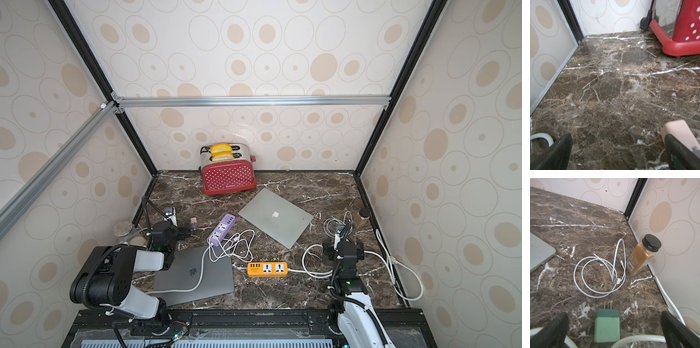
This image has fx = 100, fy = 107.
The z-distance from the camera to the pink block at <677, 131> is 0.11 meters.
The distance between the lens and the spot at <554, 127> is 0.19 meters.
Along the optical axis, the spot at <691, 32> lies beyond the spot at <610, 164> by 0.05 meters.
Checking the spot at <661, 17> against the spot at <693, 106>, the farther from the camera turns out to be the spot at <661, 17>.
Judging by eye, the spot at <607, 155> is 0.14 meters from the camera.
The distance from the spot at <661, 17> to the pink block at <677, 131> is 0.27 meters.
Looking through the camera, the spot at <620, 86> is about 0.22 meters away.
